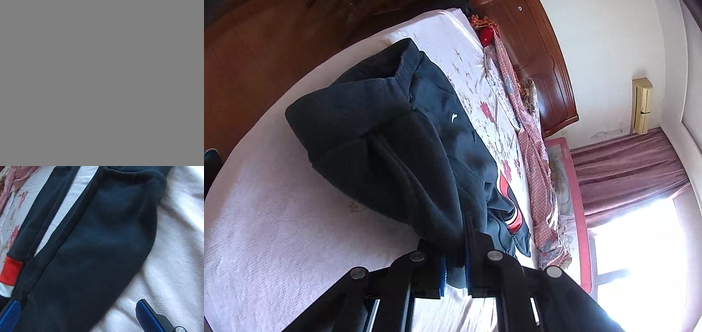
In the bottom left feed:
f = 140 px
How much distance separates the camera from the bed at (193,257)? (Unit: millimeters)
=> The camera is 109 mm from the bed at (193,257).
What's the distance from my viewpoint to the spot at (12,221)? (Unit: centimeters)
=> 56.1 cm from the camera.
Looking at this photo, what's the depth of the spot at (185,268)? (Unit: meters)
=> Looks like 0.111 m.
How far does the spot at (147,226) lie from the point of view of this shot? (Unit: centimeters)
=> That's 12.7 cm.
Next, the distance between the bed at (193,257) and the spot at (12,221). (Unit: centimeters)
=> Approximately 68.5 cm.
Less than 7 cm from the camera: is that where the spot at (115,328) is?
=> No
